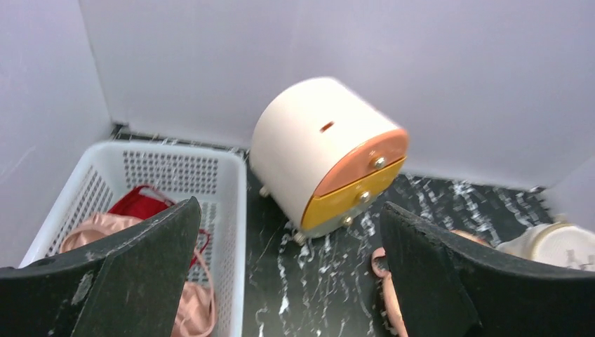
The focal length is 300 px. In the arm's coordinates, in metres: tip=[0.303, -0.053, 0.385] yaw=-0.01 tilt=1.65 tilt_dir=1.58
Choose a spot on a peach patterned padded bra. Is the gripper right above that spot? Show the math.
Peach patterned padded bra: pixel (195, 321)
Spot straight below the gripper: below the image
Offset right in the image ≈ -0.061 m
Offset up in the image ≈ 0.052 m
Image right, in the arm's axes = (cos(yaw), sin(yaw)) = (cos(-0.01), sin(-0.01)) = (1.000, -0.010)
Image up, in the arm's axes = (-sin(yaw), cos(yaw)) = (0.010, 1.000)
Move = offset right × image right + offset up × image up = -0.061 × (1.000, -0.010) + 0.052 × (0.010, 1.000) = (-0.060, 0.053) m
Target = tip + move = (0.303, -0.053) + (-0.060, 0.053) = (0.243, 0.000) m
Distance to move = √((-0.060)² + 0.053²) = 0.080 m
Lined up (within 0.02 m)? 0.080 ≥ 0.02, so no
